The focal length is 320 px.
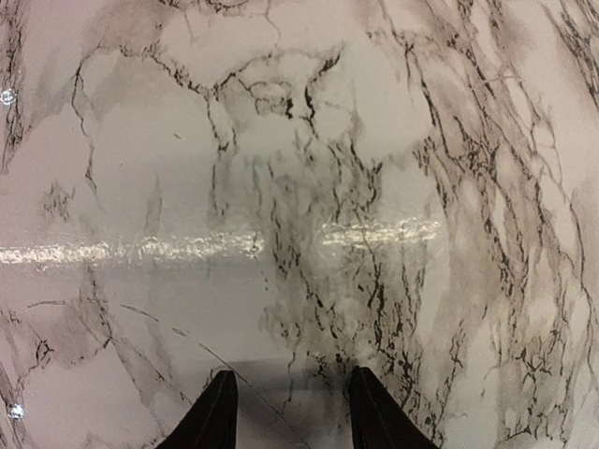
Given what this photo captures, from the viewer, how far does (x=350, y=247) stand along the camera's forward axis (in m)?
0.10

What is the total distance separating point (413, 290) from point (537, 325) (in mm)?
59

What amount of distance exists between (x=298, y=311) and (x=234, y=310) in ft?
0.06

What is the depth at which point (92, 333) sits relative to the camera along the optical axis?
9.5 centimetres

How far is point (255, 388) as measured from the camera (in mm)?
95

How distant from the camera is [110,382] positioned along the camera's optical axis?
9.5 cm

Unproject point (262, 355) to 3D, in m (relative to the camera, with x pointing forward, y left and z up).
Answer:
(0.095, 0.009, -0.042)

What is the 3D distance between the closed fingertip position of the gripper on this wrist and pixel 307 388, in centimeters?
0.5

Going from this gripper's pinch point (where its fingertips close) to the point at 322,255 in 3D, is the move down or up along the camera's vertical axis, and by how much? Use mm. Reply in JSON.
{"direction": "up", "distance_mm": 42}

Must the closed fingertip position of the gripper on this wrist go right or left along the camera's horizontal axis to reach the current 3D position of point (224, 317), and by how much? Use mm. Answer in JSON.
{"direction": "left", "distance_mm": 22}

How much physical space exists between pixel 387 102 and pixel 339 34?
0.03 metres

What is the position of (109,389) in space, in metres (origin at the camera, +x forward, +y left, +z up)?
(0.095, 0.067, -0.062)

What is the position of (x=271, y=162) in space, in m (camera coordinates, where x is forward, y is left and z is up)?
(0.097, 0.006, 0.018)

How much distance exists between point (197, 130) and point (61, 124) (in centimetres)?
5.8

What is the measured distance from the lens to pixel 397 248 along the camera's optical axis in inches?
3.78

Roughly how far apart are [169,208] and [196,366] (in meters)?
0.05

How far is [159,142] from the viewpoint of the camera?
97 millimetres

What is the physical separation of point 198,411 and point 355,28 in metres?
0.13

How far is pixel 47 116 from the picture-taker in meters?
0.10

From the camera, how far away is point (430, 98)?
97mm

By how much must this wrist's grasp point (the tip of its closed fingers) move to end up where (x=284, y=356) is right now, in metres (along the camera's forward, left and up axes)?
(0.002, 0.004, 0.010)

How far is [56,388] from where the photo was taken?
95 mm
